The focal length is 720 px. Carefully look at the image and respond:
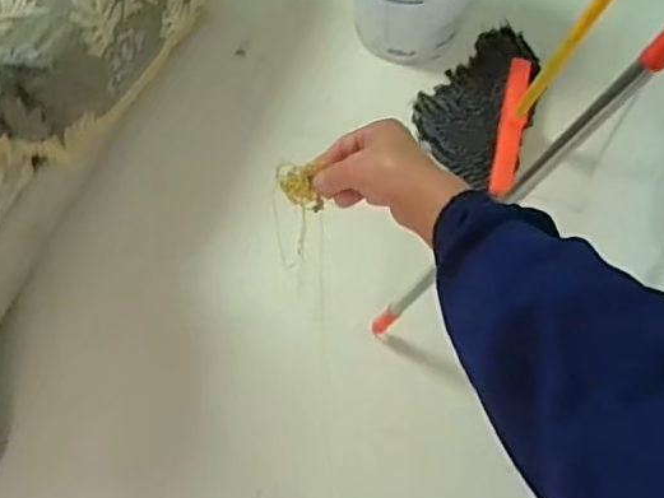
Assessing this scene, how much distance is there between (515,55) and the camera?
159.3 cm

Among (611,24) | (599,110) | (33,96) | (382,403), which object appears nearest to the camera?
(599,110)

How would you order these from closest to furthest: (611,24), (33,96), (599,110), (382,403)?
(599,110), (33,96), (382,403), (611,24)

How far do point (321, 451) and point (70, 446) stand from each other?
44.0 cm

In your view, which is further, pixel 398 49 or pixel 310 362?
pixel 398 49

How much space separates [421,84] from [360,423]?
745mm

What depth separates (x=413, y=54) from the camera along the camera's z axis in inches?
62.53

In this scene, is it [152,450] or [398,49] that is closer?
[152,450]

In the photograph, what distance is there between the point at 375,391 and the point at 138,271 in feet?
1.621

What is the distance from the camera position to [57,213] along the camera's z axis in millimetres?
1361

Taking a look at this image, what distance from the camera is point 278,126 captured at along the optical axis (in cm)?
151.2

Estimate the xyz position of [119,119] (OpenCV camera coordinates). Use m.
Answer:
(-0.425, -0.265, 1.427)

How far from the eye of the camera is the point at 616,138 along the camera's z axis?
1.317 m

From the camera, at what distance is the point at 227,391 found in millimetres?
1361

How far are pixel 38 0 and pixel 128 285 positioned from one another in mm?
541

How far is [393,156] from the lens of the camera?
1.682 feet

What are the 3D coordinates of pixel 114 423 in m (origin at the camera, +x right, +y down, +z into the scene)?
(-0.388, 0.303, 1.352)

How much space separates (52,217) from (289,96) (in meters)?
0.553

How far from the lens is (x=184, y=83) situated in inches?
62.80

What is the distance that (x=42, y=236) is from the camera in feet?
4.437

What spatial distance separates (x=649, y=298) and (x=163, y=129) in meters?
1.280

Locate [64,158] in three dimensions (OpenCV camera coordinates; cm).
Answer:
(-49.5, -17.2, 133.2)

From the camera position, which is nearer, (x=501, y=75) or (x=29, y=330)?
(x=29, y=330)
